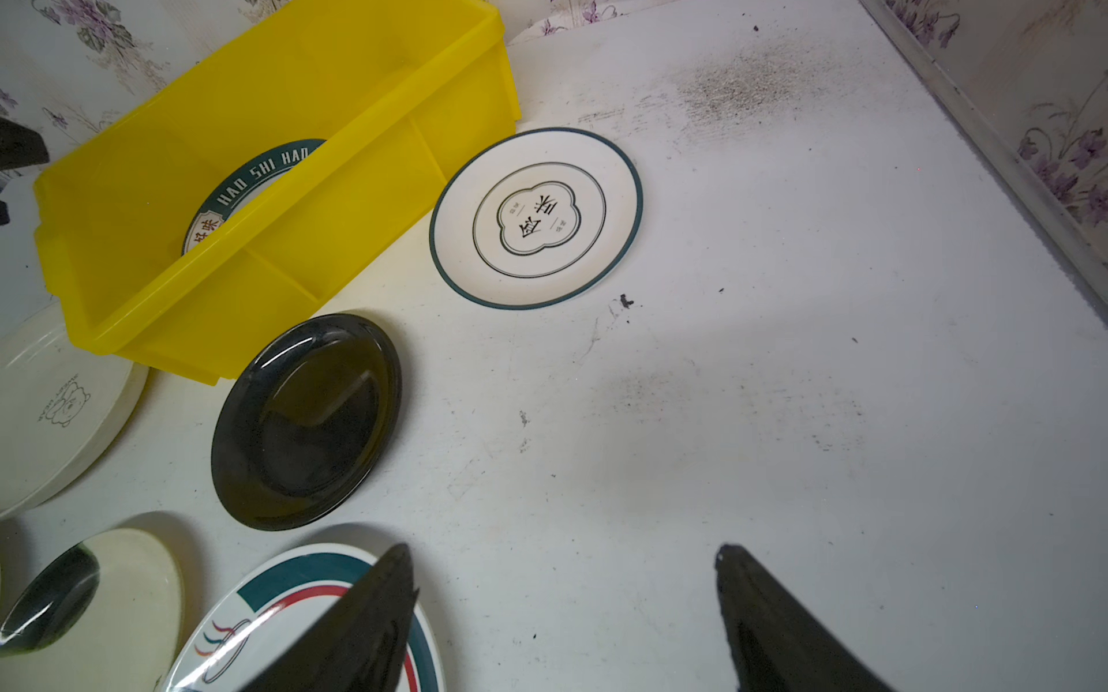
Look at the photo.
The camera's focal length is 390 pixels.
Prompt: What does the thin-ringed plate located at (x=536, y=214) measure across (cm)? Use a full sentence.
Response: The estimated width of the thin-ringed plate located at (x=536, y=214) is 18 centimeters.

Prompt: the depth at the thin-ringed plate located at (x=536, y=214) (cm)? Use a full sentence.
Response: From where the picture was taken, the thin-ringed plate located at (x=536, y=214) is about 34 centimeters away.

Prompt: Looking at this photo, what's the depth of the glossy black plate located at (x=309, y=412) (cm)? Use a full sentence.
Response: Measured from the camera, the glossy black plate located at (x=309, y=412) is 30 centimeters away.

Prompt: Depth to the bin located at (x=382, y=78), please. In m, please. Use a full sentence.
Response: From the lens, the bin located at (x=382, y=78) is about 0.47 meters away.

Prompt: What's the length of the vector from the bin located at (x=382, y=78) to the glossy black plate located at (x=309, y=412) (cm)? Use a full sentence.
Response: The estimated distance from the glossy black plate located at (x=309, y=412) to the bin located at (x=382, y=78) is 39 centimeters.

